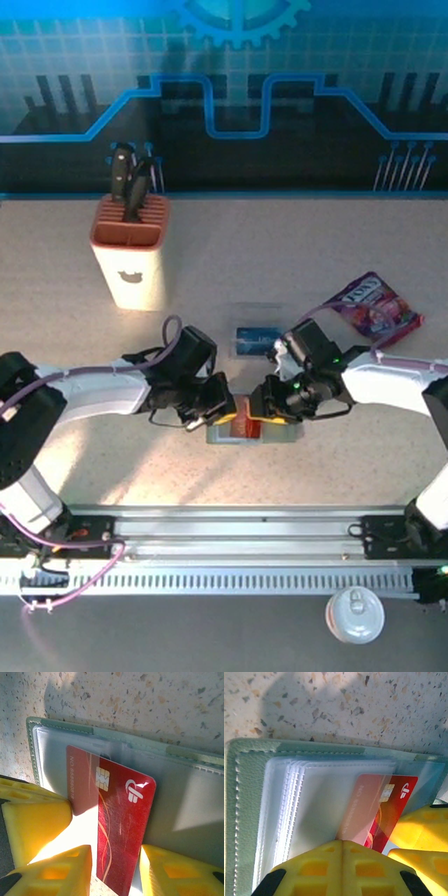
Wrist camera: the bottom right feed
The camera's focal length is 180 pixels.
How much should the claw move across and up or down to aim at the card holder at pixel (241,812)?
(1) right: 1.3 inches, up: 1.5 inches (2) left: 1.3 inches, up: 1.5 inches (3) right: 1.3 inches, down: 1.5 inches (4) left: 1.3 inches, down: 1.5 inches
2

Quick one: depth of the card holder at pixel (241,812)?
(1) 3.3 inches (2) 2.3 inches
2

